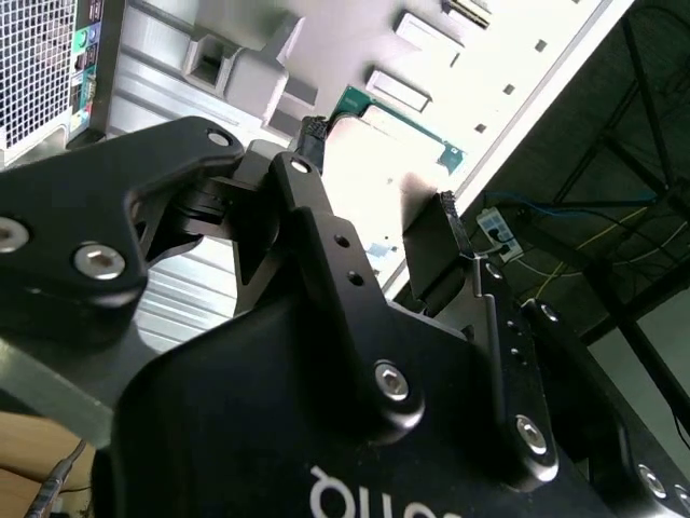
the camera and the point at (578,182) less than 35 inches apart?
No

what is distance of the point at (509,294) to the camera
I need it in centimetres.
~11.5 centimetres

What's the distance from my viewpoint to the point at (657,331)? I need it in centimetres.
~137.6 centimetres

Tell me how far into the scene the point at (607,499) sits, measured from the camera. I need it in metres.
~0.087 metres

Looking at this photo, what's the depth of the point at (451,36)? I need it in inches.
~13.3 inches

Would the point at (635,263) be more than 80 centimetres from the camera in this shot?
Yes

